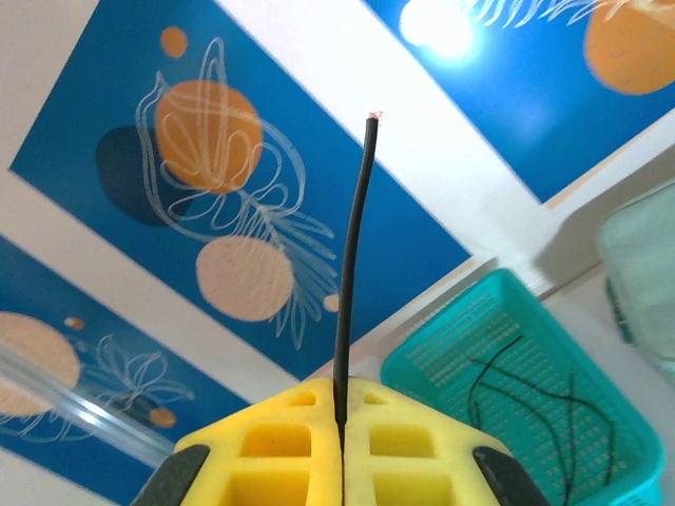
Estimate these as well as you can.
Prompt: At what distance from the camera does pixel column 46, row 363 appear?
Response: 0.849 meters

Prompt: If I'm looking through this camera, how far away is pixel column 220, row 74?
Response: 0.550 meters

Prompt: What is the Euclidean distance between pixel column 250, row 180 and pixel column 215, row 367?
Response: 0.403 meters

